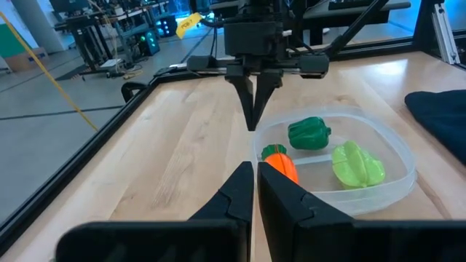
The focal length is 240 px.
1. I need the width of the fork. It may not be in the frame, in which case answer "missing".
missing
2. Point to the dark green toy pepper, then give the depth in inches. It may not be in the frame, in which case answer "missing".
(308, 135), 12.9 inches
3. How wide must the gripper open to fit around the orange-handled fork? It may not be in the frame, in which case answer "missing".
missing
